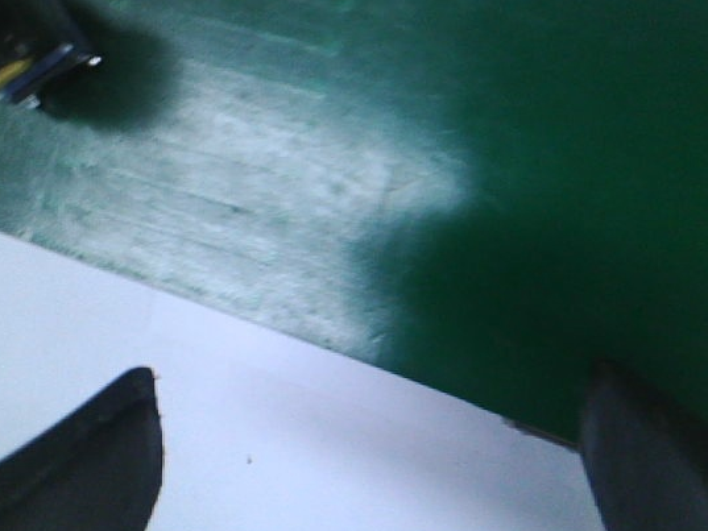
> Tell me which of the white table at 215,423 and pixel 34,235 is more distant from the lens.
The white table at 215,423
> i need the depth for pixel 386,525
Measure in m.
0.287 m
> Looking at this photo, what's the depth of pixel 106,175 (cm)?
21.9 cm
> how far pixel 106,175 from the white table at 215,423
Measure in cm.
12.6 cm
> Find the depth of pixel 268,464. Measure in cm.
29.1 cm
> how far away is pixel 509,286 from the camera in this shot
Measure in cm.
20.8 cm
